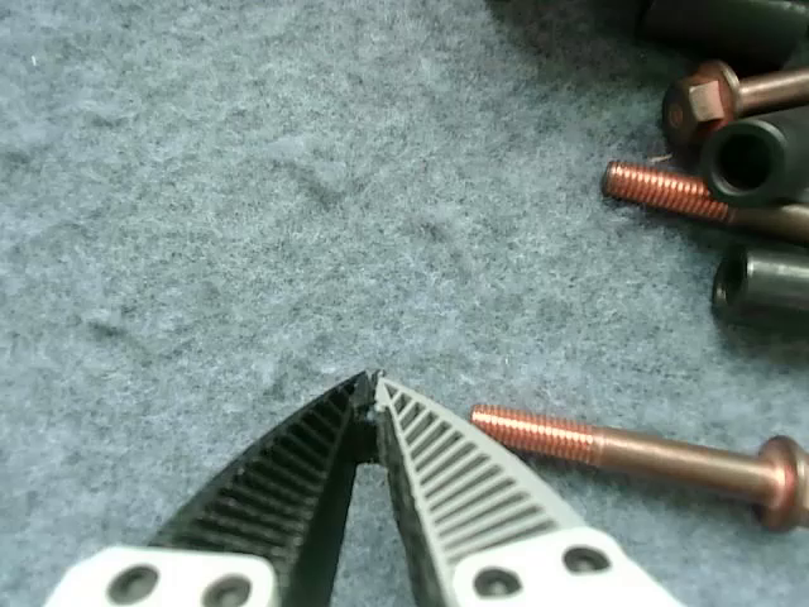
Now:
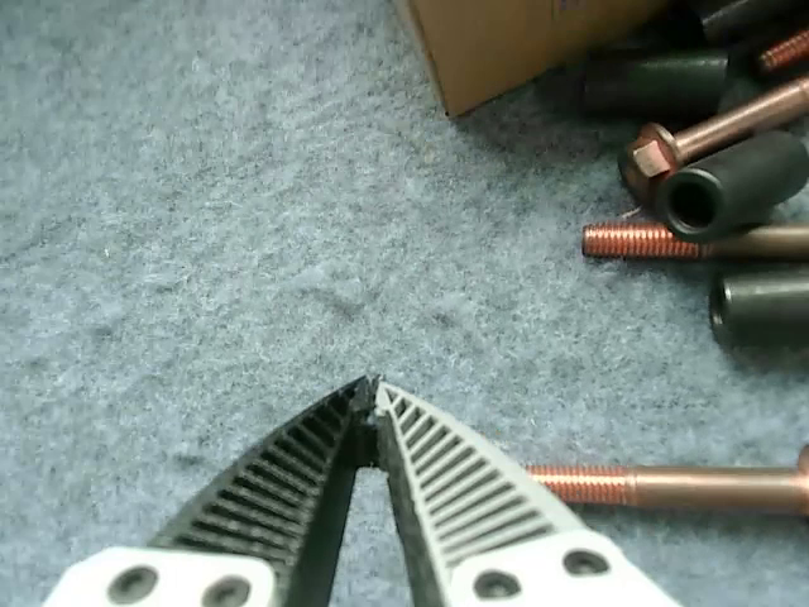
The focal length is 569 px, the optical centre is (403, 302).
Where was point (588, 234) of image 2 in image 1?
[614, 171]
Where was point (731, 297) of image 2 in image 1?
[752, 273]
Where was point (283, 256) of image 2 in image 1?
[258, 116]
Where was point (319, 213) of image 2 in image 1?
[310, 74]
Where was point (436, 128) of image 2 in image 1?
[468, 7]
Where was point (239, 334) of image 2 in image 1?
[190, 197]
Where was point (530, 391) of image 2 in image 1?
[510, 328]
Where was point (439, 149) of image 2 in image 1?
[465, 33]
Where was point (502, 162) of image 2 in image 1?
[535, 67]
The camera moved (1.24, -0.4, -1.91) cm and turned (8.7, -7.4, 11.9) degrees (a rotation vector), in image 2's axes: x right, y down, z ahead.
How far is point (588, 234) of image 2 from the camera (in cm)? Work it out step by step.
Match in image 1: (614, 171)
Lens distortion: small
With the camera's turn undone = (614, 171) rotated by (-8.7, 7.4, -11.9) degrees = (670, 205)
Parallax in x = 670 - 588 = 82 px
Pixels from centre = 670 - 403 = 267 px
Depth = (focal length × move right - pixels from centre × move ahead) / parallax = (569 × 1.24 - 267 × (-1.91)) / 82 = (705.56 - (-509.97)) / 82 = 1215.53 / 82 = 14.8 cm
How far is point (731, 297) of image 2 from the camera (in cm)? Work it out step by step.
Match in image 1: (752, 273)
Lens distortion: small
With the camera's turn undone = (752, 273) rotated by (-8.7, 7.4, -11.9) degrees = (853, 274)
Parallax in x = 853 - 731 = 122 px
Pixels from centre = 853 - 403 = 450 px
Depth = (focal length × move right - pixels from centre × move ahead) / parallax = (569 × 1.24 - 450 × (-1.91)) / 122 = (705.56 - (-859.5)) / 122 = 1565.06 / 122 = 12.8 cm
